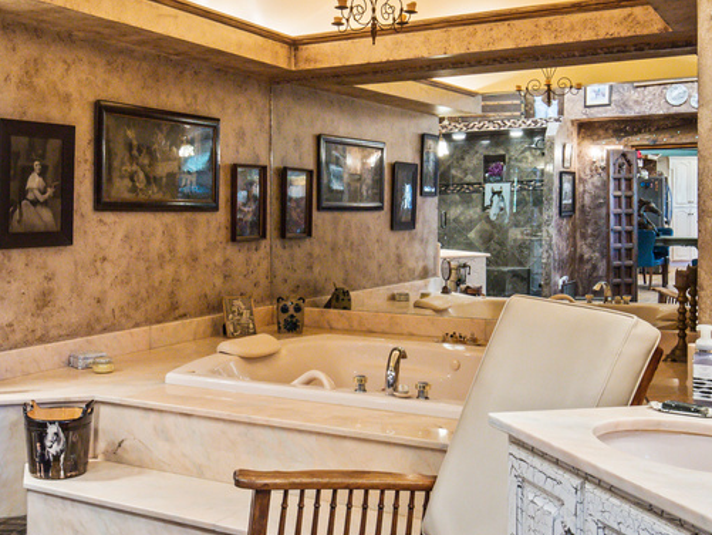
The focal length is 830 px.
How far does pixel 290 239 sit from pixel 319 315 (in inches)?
23.0

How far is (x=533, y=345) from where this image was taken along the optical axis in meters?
2.41

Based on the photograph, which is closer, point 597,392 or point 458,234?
point 597,392

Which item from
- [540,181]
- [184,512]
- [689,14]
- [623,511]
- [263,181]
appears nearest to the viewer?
[623,511]

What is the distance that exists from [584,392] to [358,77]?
359 centimetres

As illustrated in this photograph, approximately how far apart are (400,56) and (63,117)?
2.01 m

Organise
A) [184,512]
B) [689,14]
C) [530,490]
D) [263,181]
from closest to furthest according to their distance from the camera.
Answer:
1. [530,490]
2. [184,512]
3. [689,14]
4. [263,181]

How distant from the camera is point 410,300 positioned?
5528 mm

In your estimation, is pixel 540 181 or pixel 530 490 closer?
pixel 530 490

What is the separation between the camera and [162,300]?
5032mm

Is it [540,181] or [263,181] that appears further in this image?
[263,181]

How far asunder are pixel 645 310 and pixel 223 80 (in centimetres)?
293

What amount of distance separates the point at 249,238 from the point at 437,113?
1.54m

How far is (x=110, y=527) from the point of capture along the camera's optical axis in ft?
10.9

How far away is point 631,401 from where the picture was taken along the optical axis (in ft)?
7.10

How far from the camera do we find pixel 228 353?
181 inches

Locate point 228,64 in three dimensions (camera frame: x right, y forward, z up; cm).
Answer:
(-83, 516, 130)

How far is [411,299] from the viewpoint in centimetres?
552

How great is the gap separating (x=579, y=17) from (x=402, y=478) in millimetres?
2894

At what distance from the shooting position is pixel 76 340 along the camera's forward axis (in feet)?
14.4

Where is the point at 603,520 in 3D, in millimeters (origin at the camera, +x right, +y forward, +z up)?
(464, 1681, -476)

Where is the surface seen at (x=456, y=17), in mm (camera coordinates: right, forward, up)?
(565, 4681, 1424)

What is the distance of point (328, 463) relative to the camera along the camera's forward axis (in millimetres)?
3320
